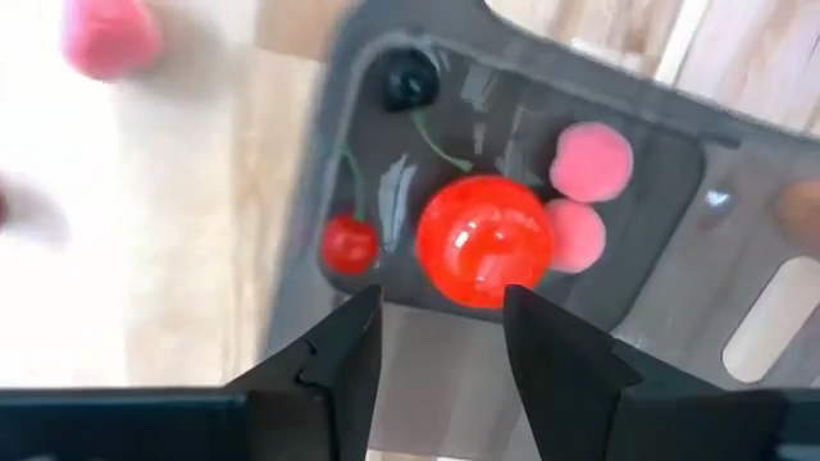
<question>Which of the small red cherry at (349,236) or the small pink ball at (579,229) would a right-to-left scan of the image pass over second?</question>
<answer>the small red cherry</answer>
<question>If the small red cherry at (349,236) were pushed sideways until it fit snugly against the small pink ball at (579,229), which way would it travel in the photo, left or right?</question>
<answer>right</answer>
